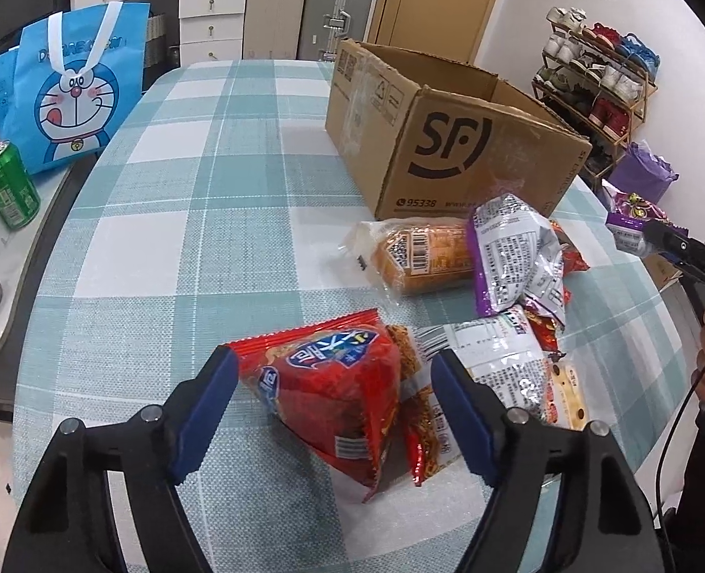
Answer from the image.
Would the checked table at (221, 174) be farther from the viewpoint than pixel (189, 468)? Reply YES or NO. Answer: YES
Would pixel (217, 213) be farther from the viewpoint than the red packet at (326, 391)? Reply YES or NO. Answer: YES
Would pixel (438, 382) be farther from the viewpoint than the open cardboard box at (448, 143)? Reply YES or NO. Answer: NO
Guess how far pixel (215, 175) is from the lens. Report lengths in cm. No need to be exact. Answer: Roughly 29 cm from the viewpoint.
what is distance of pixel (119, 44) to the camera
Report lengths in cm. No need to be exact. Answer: It's roughly 32 cm from the lens.
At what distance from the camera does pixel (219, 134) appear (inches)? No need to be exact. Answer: I'd estimate 13 in.
